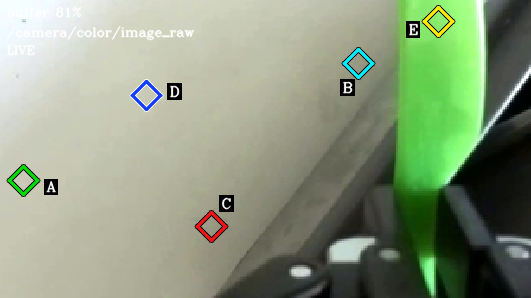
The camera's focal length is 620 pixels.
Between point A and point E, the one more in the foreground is point E.
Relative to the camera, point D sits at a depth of 0.324 m.
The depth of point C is 0.336 m.
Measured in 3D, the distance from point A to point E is 0.231 m.
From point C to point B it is 0.122 m.
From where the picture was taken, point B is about 0.350 m away.
